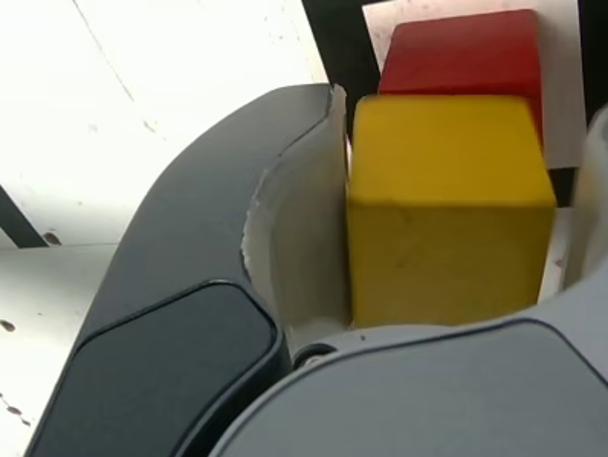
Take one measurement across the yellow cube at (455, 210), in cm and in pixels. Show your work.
True size ~ 3.8 cm
Edges: (349, 210), (553, 210)
Size in pixels = 553 - 349 = 204 px
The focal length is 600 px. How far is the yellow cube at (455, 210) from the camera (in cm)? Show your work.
Depth = focal length * true size / size in pixels = 600 * 3.8 / 204 = 11.2 cm
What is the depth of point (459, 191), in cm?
11.5
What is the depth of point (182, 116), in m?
0.224
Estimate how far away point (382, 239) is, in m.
0.118
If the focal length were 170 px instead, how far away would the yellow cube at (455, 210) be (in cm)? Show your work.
Depth = focal length * true size / size in pixels = 170 * 3.8 / 204 = 3.2 cm
